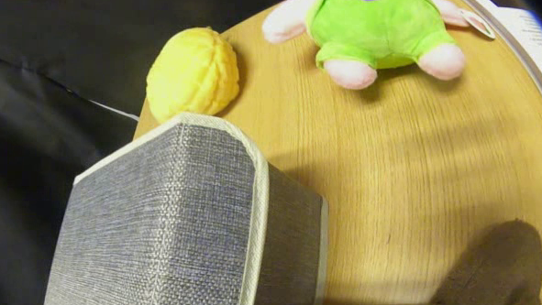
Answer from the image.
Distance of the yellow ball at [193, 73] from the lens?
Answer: I'd estimate 39.5 centimeters.
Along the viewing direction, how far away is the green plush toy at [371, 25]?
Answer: Estimated at 24.0 centimeters.
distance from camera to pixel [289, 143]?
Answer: Maybe 36.5 centimeters.
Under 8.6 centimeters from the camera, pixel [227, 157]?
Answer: no
